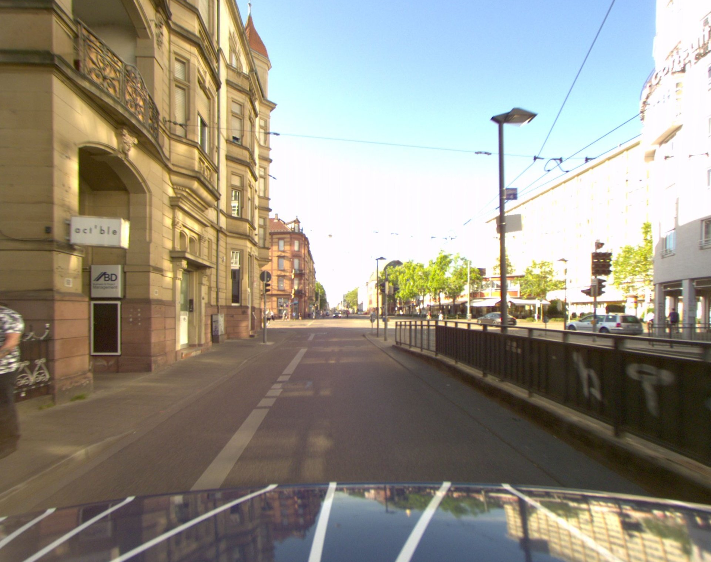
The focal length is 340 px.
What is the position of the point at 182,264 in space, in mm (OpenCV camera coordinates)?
(-5027, -470, 9538)

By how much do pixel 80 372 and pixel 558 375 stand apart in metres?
7.42

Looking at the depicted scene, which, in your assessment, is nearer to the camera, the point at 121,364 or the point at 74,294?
the point at 74,294

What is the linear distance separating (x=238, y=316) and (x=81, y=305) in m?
11.7

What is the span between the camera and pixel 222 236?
54.4ft

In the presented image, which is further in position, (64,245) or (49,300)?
(64,245)

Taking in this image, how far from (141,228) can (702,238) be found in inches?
1057

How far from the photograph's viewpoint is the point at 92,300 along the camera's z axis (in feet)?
25.9

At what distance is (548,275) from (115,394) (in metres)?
61.3

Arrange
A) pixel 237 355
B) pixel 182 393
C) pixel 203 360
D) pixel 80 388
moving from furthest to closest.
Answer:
1. pixel 237 355
2. pixel 203 360
3. pixel 182 393
4. pixel 80 388

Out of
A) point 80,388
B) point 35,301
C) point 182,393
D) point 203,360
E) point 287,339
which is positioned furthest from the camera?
point 287,339

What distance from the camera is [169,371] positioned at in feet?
28.3

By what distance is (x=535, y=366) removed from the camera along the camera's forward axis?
4.37 meters

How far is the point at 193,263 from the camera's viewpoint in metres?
9.98

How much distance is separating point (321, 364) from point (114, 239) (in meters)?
6.69

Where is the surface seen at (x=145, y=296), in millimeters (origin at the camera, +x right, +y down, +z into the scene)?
(-5267, 392, 8089)

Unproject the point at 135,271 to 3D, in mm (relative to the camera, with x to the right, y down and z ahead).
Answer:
(-5473, -229, 8062)

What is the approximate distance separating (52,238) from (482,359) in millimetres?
7542

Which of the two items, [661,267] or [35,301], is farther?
[661,267]

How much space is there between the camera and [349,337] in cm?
2095

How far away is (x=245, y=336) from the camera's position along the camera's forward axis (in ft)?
57.5

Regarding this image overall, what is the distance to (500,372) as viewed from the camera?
17.4ft

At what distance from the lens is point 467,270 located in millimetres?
65011
